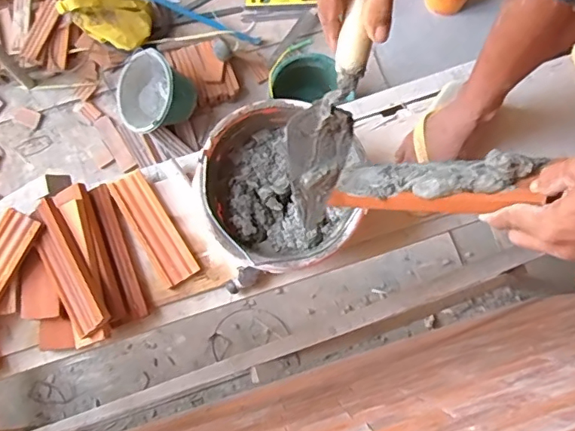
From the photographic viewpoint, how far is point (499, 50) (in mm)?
711

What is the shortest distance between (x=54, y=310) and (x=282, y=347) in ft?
1.880

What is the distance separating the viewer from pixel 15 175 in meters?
1.868

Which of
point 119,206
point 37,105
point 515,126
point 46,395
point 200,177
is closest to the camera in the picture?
point 200,177

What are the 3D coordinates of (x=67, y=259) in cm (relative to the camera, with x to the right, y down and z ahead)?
(-34.7, 7.0, 80.3)

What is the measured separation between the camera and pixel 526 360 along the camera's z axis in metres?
0.984

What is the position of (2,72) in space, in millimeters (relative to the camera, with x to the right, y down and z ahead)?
(-1069, -536, 1899)

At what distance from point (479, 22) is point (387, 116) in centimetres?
135.5

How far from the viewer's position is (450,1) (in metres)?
2.029

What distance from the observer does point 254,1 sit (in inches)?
80.48

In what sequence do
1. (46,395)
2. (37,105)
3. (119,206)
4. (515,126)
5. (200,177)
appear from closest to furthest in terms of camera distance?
(200,177)
(119,206)
(515,126)
(46,395)
(37,105)

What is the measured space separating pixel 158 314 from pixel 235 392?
1022mm

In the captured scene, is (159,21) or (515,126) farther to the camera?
(159,21)

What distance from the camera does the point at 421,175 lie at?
0.521m

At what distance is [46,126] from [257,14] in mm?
915

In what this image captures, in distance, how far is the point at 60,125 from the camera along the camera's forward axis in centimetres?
191.1

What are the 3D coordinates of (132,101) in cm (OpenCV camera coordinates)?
(-54.6, -40.1, 180.5)

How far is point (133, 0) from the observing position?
1898mm

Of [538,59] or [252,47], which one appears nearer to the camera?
[538,59]

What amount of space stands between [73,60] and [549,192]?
1891mm

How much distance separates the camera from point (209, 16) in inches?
80.05

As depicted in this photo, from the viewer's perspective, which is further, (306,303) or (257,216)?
(306,303)

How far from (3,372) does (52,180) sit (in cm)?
32.2
